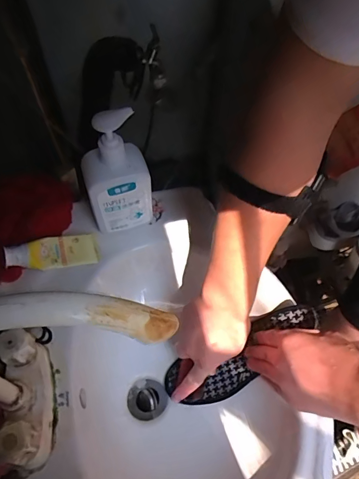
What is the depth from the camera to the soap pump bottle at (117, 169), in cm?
47.8
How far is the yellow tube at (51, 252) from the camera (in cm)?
51.0
